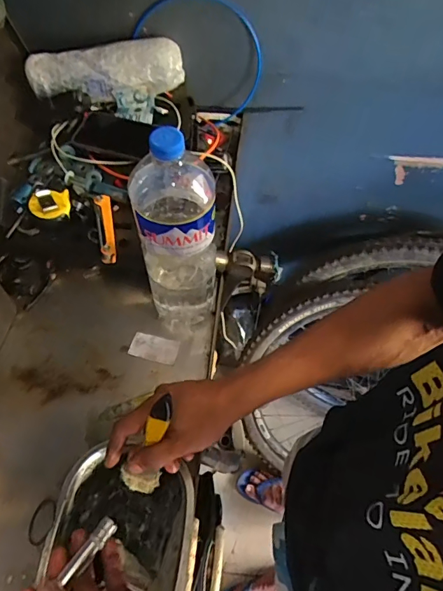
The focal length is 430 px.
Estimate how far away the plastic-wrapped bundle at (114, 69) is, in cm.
72.2
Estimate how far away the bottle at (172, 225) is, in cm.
52.0
